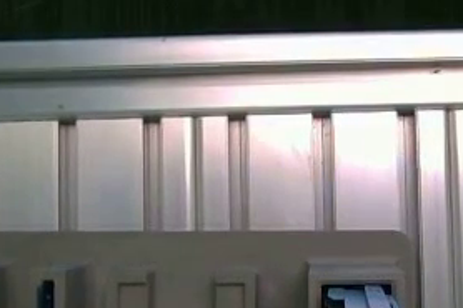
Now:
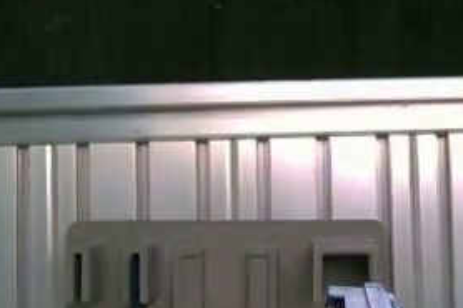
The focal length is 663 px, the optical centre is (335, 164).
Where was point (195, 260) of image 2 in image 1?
[138, 289]
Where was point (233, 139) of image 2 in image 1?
[196, 115]
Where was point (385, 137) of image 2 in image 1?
[411, 113]
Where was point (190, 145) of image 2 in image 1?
[135, 125]
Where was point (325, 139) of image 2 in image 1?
[326, 116]
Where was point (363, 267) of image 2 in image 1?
hidden
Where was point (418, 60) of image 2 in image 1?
hidden
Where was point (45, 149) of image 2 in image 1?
out of view
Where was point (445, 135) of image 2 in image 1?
out of view
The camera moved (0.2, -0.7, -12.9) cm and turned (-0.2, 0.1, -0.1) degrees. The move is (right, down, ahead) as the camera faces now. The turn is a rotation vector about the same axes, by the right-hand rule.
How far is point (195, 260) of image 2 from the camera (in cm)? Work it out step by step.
In image 1: (138, 289)
Lens distortion: small
Corrected for the turn = (138, 289) rotated by (0.2, -0.1, 0.1) degrees = (137, 286)
Disparity in x = 137 - 195 = -58 px
Pixels from centre = 137 - 335 = -198 px
Depth = (focal length * move right - pixels from centre * move ahead) / disparity = (663 * 0.2 - (-198) * (-12.9)) / (-58) = (132.6 - 2554.2) / (-58) = -2421.6 / (-58) = 41.8 cm
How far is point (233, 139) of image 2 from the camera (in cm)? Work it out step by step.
In image 1: (196, 115)
Lens distortion: small
Corrected for the turn = (196, 115) rotated by (0.2, -0.1, 0.1) degrees = (195, 112)
Disparity in x = 195 - 233 = -38 px
Pixels from centre = 195 - 335 = -140 px
Depth = (focal length * move right - pixels from centre * move ahead) / disparity = (663 * 0.2 - (-140) * (-12.9)) / (-38) = (132.6 - 1806) / (-38) = -1673.4 / (-38) = 44.0 cm
